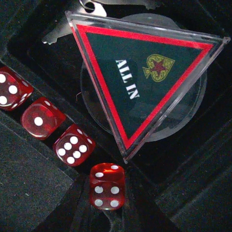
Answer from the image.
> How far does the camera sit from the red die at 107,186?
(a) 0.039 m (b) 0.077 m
b
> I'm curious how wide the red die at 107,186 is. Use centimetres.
1.5 cm.
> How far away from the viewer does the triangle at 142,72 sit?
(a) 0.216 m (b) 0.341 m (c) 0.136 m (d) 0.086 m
d
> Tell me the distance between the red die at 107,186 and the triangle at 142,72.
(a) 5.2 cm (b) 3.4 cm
a
